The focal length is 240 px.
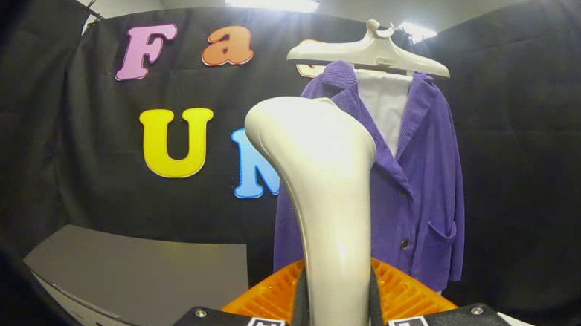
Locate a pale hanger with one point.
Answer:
(369, 53)

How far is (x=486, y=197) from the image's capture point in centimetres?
69.4

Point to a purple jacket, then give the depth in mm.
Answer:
(419, 175), 423 mm

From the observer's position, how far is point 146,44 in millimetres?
807

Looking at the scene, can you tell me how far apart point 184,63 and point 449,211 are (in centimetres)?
107.8

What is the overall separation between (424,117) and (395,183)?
0.17 meters

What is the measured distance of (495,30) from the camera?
0.57 m

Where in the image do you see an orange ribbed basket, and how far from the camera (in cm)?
[405,298], 8.3 cm

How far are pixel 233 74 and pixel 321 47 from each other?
582 millimetres

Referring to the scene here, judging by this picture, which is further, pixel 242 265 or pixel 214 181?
pixel 214 181

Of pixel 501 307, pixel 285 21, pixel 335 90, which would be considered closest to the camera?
pixel 335 90

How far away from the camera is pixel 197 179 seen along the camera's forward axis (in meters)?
0.91

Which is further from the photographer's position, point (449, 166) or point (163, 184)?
point (163, 184)

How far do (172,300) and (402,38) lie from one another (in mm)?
1600

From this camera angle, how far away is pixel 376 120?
0.43 m

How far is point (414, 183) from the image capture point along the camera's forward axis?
1.381 ft

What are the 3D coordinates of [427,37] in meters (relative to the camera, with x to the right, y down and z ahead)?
(0.733, -0.821, 1.036)

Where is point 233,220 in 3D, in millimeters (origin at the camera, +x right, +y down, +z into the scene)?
(-233, 261, 940)

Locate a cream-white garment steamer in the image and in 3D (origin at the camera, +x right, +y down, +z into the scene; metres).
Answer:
(325, 205), at (0.017, 0.024, 0.119)

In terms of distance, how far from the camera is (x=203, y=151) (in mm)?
907

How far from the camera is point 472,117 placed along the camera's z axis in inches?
30.49

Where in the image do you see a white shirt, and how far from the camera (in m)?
(386, 101), 0.435 m
